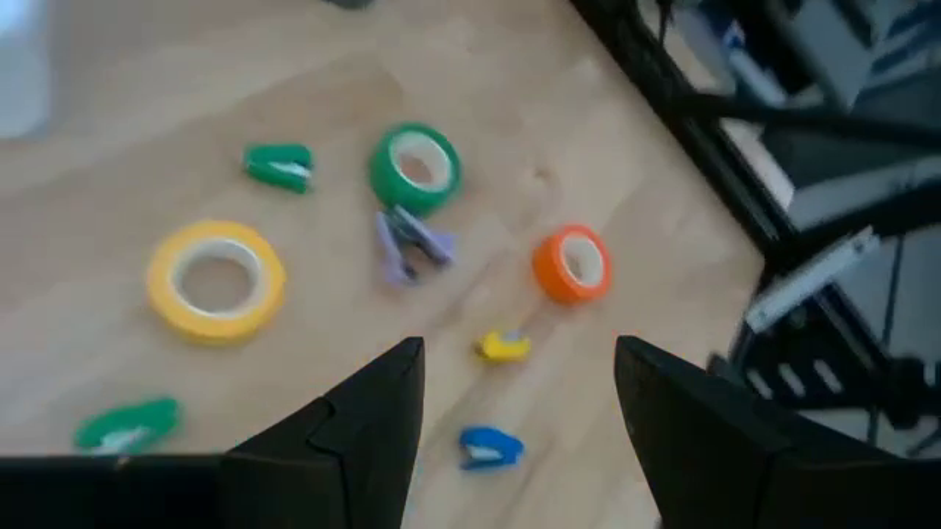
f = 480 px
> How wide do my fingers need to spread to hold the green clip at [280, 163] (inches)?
1.0
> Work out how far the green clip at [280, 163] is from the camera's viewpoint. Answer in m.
0.283
